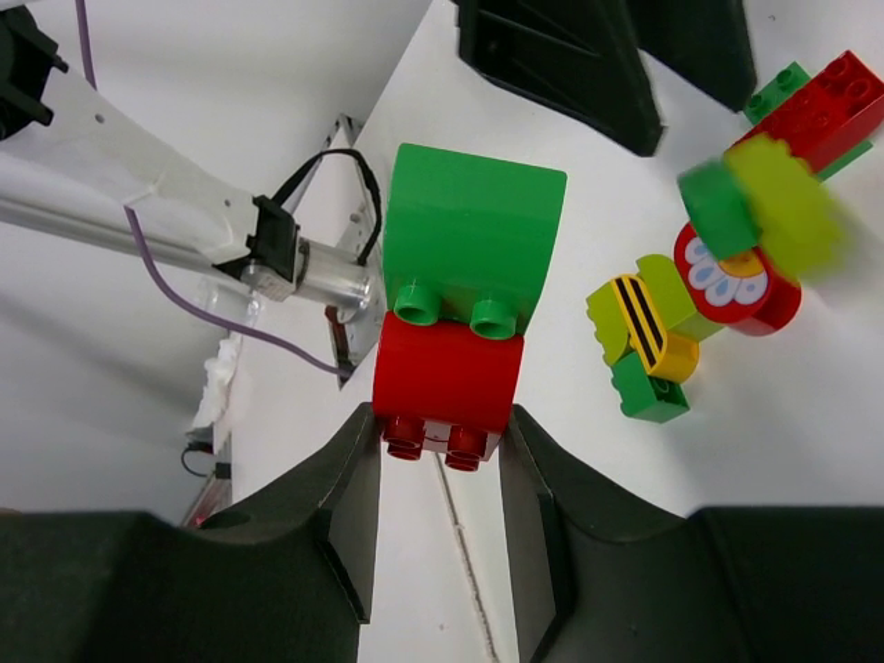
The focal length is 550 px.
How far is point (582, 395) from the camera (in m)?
0.355
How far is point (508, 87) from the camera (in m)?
0.212
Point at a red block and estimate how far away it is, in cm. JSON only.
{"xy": [836, 111], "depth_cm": 23.7}
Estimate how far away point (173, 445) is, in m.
1.351
